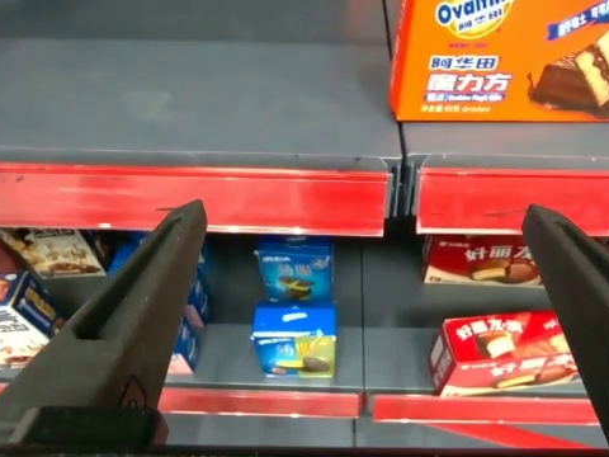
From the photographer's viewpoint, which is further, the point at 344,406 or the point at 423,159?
the point at 344,406

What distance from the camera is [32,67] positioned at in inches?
12.77

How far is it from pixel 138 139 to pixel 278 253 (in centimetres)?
30.0

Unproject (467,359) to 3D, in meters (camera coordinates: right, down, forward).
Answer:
(0.185, 0.149, 0.458)

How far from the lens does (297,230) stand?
0.263 metres

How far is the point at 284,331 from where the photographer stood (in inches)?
18.94

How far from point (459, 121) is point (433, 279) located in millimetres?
423

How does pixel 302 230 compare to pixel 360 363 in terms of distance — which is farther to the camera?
pixel 360 363

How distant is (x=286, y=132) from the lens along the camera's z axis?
0.866 feet

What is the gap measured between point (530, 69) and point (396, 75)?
3.06 inches

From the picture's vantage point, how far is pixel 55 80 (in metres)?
0.313

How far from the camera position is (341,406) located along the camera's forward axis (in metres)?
0.564

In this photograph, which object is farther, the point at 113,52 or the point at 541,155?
the point at 113,52

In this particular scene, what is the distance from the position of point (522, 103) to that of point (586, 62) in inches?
1.54

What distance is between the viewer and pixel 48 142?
10.42 inches

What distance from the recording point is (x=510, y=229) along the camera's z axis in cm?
25.6

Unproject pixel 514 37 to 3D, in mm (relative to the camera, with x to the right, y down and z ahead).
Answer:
(114, -104, 217)
